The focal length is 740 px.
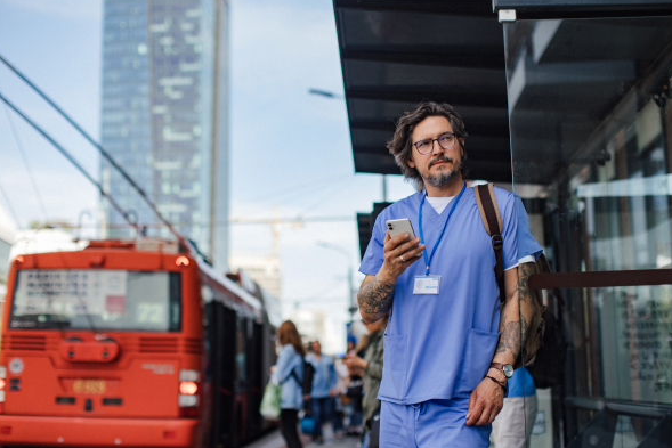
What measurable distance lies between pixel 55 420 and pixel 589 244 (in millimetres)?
6557

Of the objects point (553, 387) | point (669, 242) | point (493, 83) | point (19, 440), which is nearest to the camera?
point (669, 242)

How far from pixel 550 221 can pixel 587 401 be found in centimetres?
129

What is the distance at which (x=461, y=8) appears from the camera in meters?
4.50

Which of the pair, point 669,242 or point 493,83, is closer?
point 669,242

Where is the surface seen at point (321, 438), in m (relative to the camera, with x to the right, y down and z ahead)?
(-0.29, 4.14, 14.22)

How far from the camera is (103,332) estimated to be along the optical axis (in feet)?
28.3

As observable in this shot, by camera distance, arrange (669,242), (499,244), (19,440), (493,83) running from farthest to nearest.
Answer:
(19,440) → (493,83) → (669,242) → (499,244)

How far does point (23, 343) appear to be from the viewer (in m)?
8.59

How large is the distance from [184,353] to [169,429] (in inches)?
33.4

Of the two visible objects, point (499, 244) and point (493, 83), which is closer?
point (499, 244)

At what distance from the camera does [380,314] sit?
2829 mm

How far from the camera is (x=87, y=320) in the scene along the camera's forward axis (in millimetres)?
8683

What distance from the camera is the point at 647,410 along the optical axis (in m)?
3.95

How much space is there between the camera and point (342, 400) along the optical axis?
17.3 metres

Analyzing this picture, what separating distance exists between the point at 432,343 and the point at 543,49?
1.49 meters

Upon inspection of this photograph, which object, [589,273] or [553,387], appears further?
[553,387]

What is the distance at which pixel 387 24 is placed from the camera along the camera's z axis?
4.78 metres

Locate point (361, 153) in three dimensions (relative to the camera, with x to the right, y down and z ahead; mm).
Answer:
(242, -681, 7089)

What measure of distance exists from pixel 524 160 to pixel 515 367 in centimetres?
90

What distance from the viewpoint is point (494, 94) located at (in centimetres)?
568

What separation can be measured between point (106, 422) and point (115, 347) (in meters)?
0.84

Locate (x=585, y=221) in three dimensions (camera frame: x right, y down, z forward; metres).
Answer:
(1.31, -0.01, 3.86)
